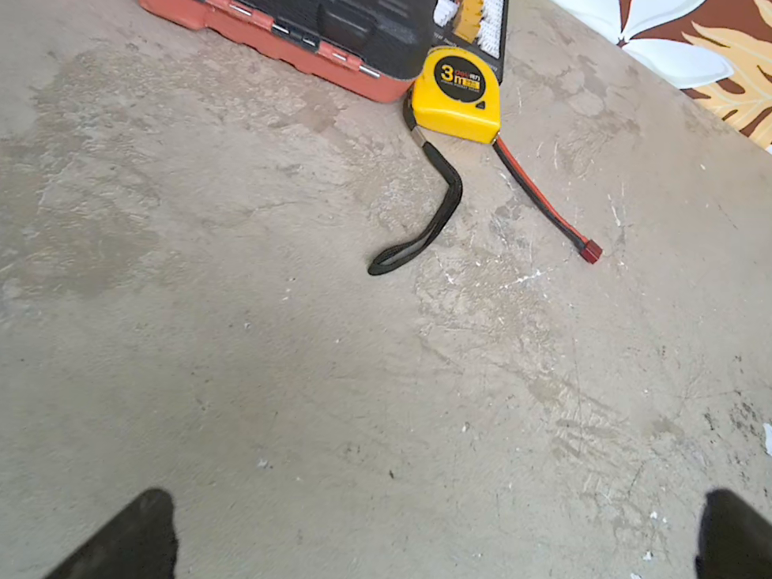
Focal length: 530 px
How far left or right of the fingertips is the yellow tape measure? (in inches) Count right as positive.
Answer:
0.7
